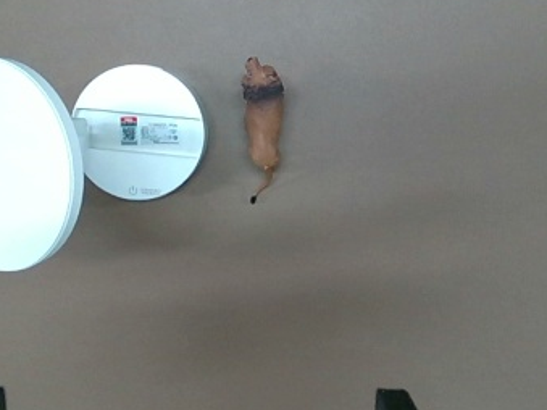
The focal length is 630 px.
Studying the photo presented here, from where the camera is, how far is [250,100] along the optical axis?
49.4cm

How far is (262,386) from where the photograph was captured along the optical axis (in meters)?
0.607

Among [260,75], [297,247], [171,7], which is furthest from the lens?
[297,247]

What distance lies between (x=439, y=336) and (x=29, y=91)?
1.440ft

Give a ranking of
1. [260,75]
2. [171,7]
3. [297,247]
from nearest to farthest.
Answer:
1. [260,75]
2. [171,7]
3. [297,247]

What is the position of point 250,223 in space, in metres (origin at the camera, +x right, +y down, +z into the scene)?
(-0.021, 0.017, 0.577)

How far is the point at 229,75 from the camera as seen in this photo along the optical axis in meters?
0.552

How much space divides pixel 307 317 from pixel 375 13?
28.2cm

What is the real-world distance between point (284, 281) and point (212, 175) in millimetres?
120

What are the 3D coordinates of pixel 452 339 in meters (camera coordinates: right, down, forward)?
(0.165, 0.124, 0.598)

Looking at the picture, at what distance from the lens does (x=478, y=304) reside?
592mm

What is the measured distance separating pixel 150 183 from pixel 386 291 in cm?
23.7

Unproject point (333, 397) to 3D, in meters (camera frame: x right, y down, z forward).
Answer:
(0.056, 0.182, 0.609)

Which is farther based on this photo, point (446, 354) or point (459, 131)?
point (446, 354)

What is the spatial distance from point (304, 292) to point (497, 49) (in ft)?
0.908

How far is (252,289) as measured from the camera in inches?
23.19

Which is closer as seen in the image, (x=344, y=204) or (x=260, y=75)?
(x=260, y=75)

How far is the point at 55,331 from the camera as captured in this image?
1.958ft

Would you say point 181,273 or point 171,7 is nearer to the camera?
point 171,7

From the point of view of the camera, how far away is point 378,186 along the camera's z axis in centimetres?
57.1

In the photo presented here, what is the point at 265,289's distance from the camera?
0.589m

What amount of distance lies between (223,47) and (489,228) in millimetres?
289

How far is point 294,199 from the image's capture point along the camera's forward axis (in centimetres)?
57.3
